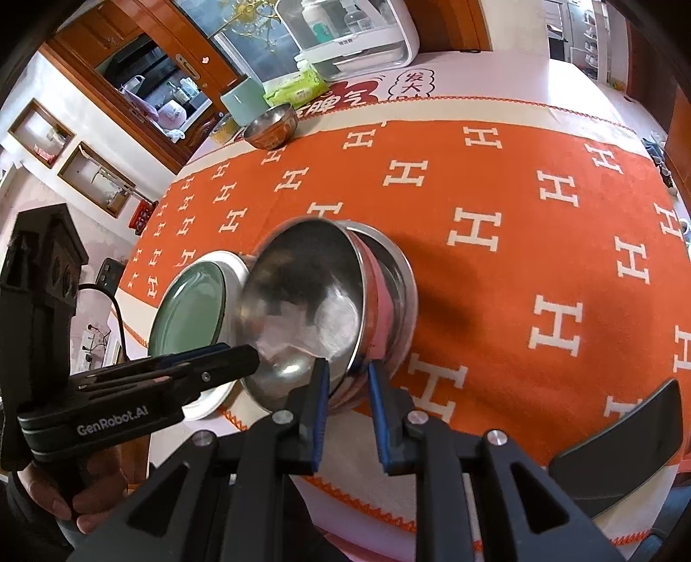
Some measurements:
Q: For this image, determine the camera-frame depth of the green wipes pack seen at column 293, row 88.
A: ~44.2 cm
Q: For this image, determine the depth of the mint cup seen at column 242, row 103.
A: ~49.4 cm
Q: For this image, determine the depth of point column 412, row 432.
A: ~7.3 cm
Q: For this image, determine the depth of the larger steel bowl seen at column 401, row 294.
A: ~16.6 cm
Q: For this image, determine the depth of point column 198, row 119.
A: ~123.1 cm
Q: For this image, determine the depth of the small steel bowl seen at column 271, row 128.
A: ~36.3 cm
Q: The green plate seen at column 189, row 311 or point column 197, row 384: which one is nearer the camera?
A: Point column 197, row 384
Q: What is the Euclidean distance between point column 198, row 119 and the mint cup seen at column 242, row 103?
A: ~122.2 cm
